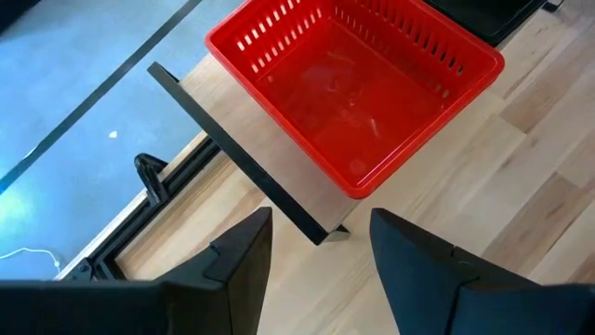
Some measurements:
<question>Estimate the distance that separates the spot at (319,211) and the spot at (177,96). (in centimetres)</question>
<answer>14.4 cm</answer>
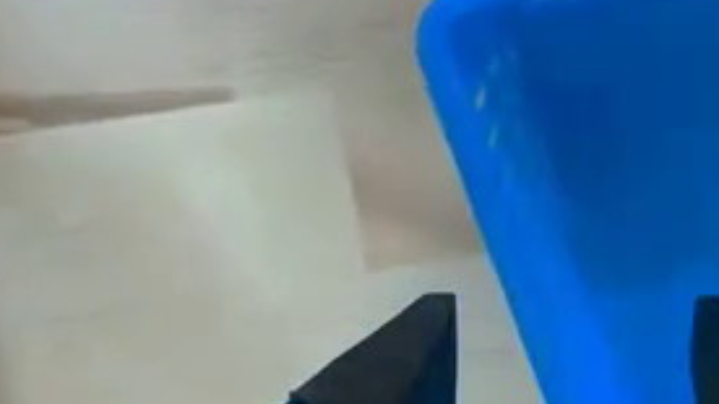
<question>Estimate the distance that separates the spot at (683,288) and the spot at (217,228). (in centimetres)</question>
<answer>11.4 cm</answer>
